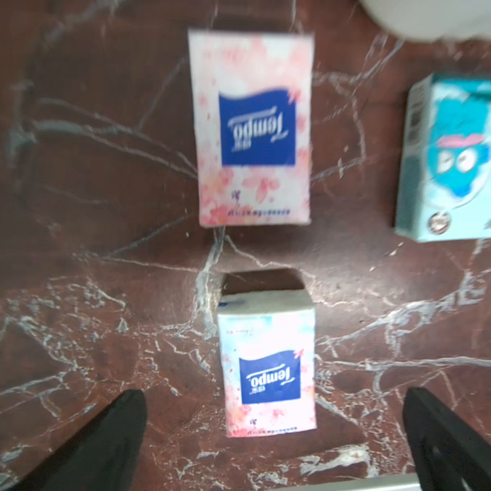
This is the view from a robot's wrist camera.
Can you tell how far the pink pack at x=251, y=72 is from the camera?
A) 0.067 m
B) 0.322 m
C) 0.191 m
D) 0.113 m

D

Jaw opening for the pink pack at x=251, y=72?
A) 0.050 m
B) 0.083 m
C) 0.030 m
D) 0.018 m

A

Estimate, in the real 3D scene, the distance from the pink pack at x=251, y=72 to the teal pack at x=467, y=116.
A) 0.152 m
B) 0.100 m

B

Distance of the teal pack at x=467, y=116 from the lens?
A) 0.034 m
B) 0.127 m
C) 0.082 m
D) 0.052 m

B

